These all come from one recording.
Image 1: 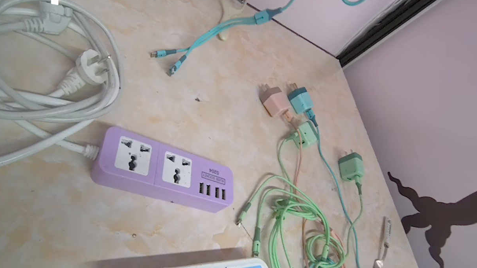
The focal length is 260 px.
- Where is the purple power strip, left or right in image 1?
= left
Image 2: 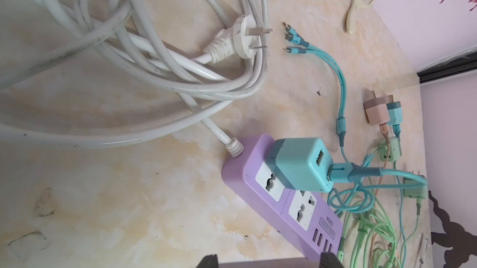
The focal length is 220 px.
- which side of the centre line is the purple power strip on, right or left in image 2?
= right
